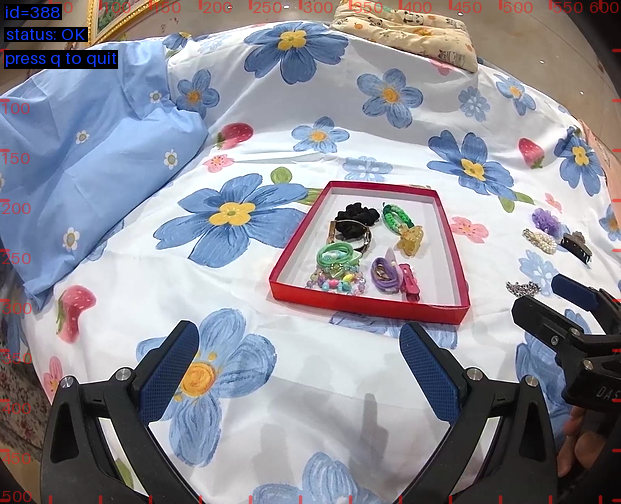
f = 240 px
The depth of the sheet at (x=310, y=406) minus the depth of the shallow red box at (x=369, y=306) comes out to -3.5 in.
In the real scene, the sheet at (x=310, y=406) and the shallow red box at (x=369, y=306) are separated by 4.7 in, point to point.
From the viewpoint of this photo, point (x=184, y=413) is 5.3 in away.
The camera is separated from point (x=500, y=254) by 10.8 in.
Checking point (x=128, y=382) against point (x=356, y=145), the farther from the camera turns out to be point (x=356, y=145).
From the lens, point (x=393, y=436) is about 4.5 in away.
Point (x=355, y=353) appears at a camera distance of 6.6 in.
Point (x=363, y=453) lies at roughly 4.4 in from the camera.
